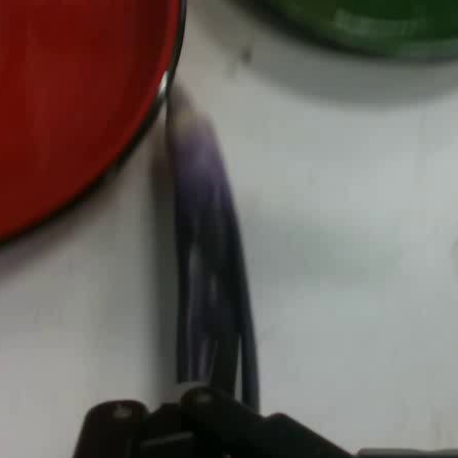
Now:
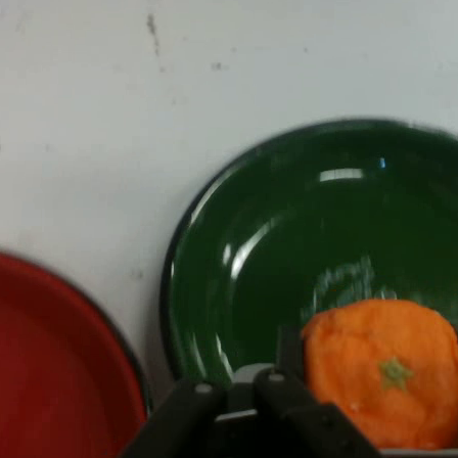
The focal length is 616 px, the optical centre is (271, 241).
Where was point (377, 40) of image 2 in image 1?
out of view
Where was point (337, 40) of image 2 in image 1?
out of view
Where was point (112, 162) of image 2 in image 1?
out of view
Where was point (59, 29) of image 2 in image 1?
out of view
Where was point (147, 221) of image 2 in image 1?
out of view
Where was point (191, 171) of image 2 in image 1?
out of view
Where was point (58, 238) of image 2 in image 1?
out of view
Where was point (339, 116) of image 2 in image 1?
out of view
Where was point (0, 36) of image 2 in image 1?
out of view
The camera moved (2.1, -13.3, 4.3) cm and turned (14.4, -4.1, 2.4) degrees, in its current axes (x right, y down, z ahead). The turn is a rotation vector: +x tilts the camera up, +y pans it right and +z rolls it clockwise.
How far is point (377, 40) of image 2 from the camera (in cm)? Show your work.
In image 1: out of view, so can't triangulate
Depth ≈ 41.7 cm
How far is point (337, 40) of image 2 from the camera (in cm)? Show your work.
In image 1: out of view, so can't triangulate
Depth ≈ 41.7 cm
